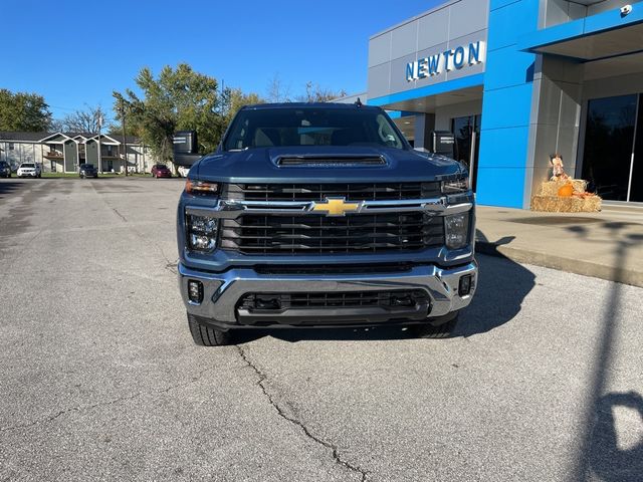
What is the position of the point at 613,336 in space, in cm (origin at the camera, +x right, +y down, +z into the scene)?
(249, 82, 429)

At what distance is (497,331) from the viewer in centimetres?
439

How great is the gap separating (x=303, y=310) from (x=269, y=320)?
25cm

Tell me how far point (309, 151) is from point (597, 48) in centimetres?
1199

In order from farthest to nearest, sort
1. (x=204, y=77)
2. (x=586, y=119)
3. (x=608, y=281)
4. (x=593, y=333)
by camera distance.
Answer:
(x=204, y=77), (x=586, y=119), (x=608, y=281), (x=593, y=333)

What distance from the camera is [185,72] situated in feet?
212

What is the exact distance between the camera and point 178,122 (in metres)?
63.3

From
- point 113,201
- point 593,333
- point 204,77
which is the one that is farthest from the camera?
point 204,77

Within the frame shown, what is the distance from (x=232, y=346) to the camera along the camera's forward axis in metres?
3.99

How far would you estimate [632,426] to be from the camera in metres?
2.81

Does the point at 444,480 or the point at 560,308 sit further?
the point at 560,308

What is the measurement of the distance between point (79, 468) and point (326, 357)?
1.81 m

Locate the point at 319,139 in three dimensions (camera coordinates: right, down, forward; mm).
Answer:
(-14, -967, 4773)

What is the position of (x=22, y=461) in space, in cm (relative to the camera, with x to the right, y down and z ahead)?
(-147, 108, 247)

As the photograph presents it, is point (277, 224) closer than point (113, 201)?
Yes

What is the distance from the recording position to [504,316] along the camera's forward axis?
190 inches

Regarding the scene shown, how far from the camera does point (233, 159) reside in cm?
366

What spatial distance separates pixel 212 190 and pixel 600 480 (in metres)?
2.69

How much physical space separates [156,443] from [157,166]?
62.2 m

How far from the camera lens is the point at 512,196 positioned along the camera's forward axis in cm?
1482

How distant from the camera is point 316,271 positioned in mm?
3283

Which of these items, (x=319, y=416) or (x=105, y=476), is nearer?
(x=105, y=476)

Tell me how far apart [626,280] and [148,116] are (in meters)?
65.0
